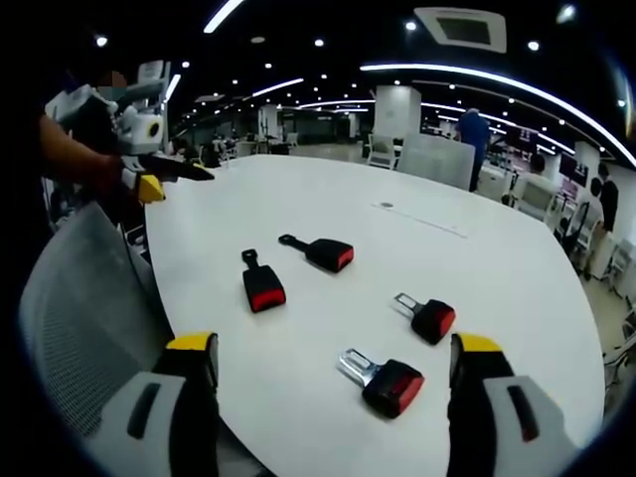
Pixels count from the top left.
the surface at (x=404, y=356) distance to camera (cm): 20
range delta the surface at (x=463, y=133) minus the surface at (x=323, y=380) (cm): 173
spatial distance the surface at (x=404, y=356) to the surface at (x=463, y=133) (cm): 278
